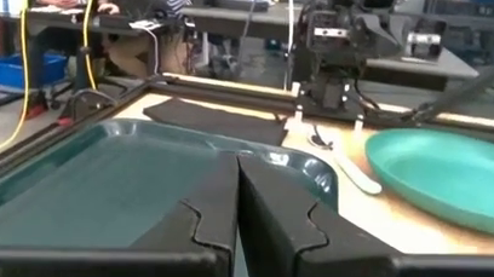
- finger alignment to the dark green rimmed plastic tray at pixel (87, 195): 5.1 in left / 7.9 in down
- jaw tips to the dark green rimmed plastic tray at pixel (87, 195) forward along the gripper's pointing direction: 11.4 in
